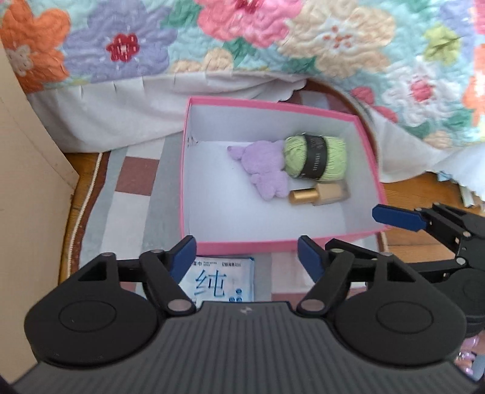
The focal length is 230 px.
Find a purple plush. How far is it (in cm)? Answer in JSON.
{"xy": [261, 159], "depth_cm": 36.0}
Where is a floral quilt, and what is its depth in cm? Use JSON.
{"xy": [411, 59], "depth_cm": 21.3}
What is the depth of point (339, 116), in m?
0.346
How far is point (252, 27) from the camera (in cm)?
26.7
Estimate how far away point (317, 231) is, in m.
0.365
